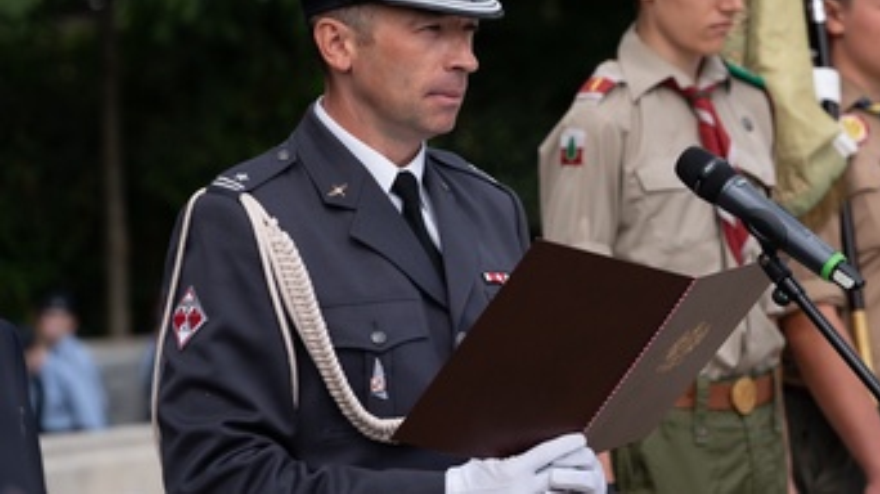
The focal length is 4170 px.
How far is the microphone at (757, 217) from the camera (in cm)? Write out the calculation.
Opposite edges: (678, 157), (862, 281)
Actual size parallel to the image plane ≈ 36.4 cm
Size in the image = √((862 − 678)² + (281 − 157)²) = 222 px
Depth = focal length × actual size ÷ size in the image = 4170 × 36.4 ÷ 222 = 683.7 cm
